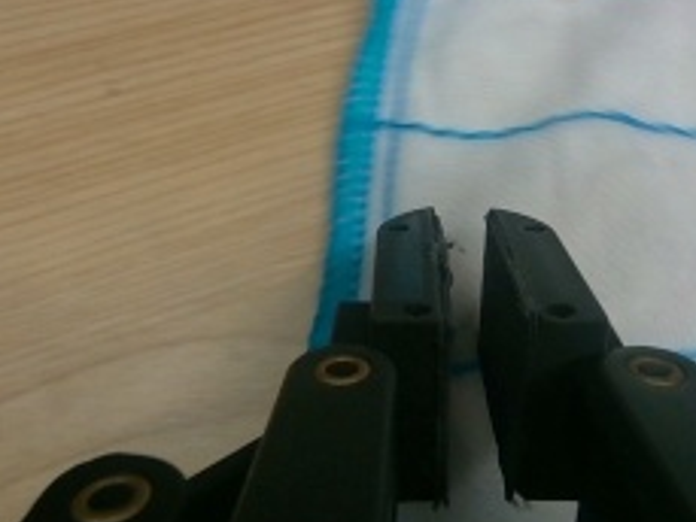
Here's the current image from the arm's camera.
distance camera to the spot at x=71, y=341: 11.5 cm
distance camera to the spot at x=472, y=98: 13.5 cm
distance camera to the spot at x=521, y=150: 12.8 cm
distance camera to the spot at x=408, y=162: 12.8 cm
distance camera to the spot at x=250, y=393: 10.9 cm
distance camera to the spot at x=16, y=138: 13.5 cm
